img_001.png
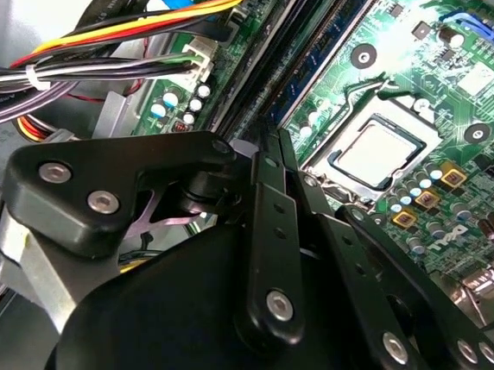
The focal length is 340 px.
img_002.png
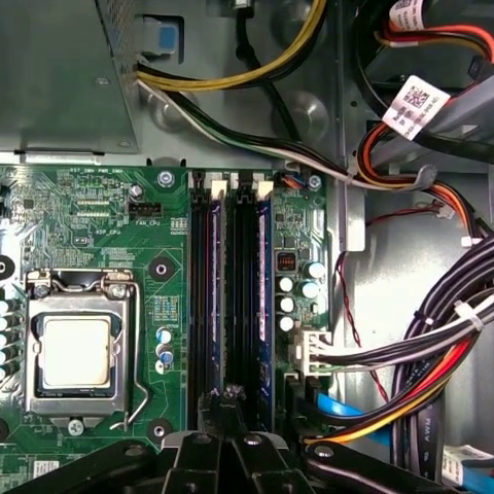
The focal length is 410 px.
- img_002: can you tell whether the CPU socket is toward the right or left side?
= left
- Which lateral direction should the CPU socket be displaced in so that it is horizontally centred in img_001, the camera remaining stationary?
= left
